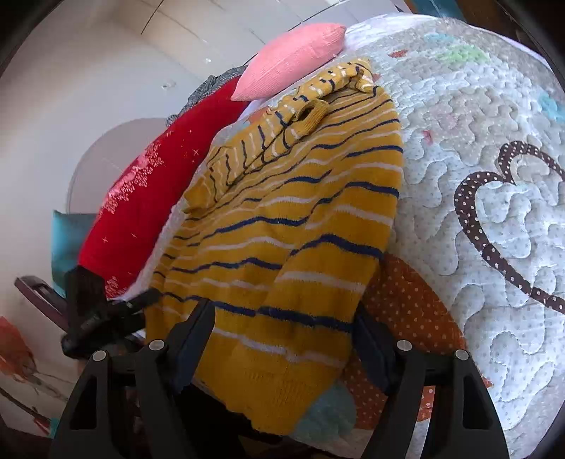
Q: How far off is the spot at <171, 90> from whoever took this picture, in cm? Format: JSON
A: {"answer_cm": 150.7}
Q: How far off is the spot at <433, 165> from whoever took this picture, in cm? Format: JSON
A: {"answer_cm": 10.8}
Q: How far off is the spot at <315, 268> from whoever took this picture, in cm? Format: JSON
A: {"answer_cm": 10.5}
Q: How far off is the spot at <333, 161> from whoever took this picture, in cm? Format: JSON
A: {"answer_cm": 16.4}
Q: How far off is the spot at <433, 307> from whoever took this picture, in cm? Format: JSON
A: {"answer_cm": 7.7}
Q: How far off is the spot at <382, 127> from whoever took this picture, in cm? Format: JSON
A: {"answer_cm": 14.1}
